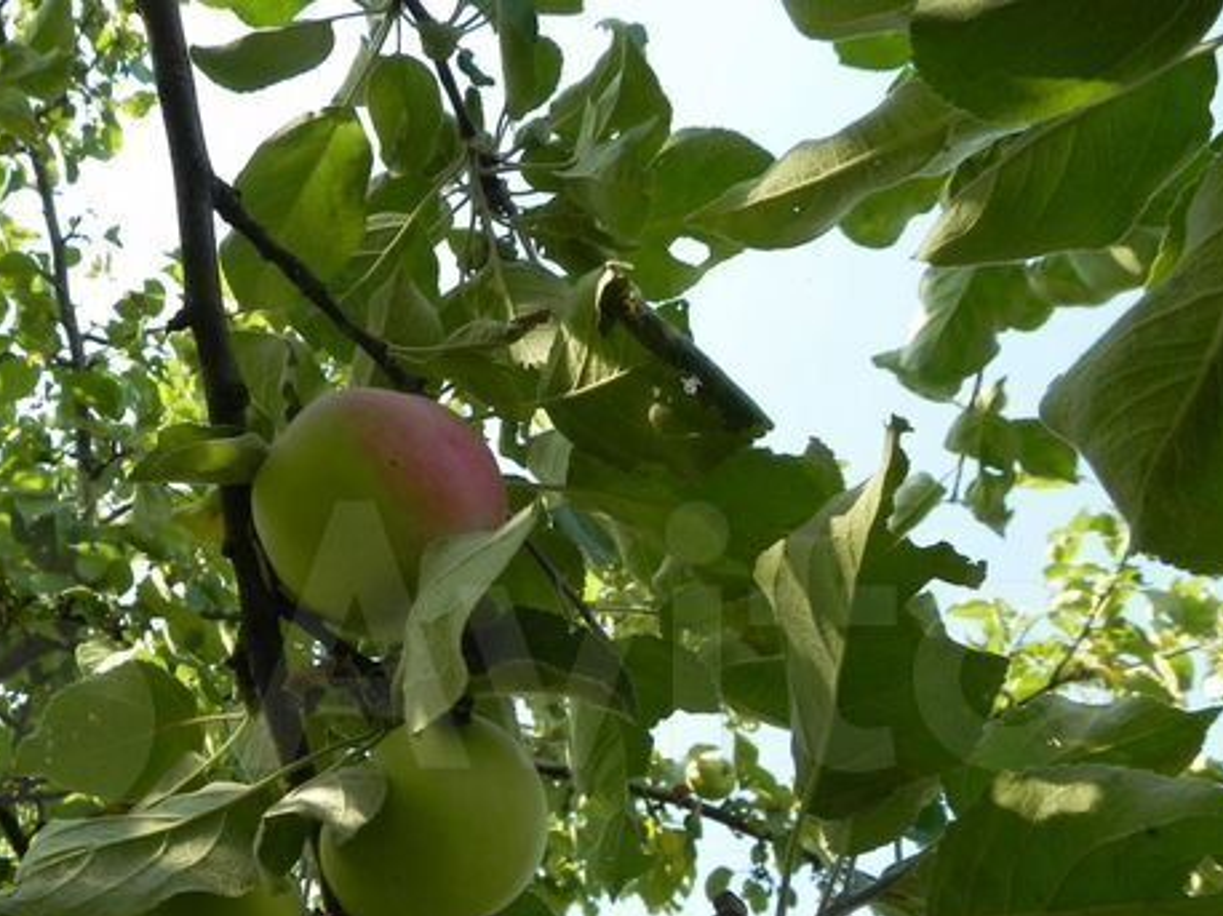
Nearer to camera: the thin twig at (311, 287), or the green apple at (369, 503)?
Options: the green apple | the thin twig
the green apple
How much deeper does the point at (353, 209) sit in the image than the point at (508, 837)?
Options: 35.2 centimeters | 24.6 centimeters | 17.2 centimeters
17.2 centimeters
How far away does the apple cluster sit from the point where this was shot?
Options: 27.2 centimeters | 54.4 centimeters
54.4 centimeters
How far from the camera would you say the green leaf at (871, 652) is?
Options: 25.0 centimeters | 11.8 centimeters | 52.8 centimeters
52.8 centimeters
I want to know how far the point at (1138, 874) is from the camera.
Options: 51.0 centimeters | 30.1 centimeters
51.0 centimeters
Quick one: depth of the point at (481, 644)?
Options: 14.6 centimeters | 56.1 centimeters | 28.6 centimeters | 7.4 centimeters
56.1 centimeters
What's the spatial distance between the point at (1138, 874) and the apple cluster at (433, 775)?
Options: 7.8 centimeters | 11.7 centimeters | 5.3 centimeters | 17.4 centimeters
17.4 centimeters
